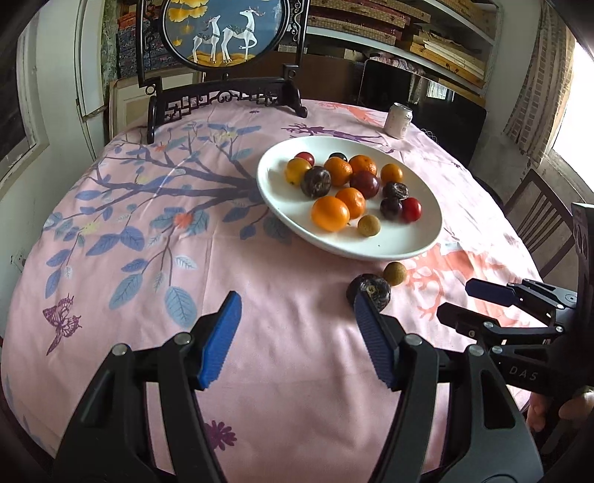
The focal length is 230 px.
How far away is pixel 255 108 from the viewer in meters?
0.530

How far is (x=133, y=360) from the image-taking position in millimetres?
60

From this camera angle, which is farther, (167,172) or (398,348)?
(167,172)

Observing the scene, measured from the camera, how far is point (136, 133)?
39.6 cm

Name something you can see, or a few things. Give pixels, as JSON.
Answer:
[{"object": "loose passion fruit", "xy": [369, 292]}]

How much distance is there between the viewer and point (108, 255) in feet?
0.635

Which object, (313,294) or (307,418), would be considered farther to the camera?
(313,294)

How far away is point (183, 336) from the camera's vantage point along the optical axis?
0.074 metres

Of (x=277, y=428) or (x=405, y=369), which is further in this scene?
(x=277, y=428)

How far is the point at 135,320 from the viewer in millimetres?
154

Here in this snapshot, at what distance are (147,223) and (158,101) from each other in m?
0.344

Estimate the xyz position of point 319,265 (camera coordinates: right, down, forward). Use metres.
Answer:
(0.023, 0.030, 0.227)

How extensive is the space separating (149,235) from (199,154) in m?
0.189

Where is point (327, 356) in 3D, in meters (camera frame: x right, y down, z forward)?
(0.024, 0.098, 0.165)

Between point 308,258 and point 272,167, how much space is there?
0.139 meters

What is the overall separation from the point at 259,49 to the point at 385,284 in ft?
1.848

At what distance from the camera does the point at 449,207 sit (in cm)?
33.9

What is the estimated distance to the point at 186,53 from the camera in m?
0.329
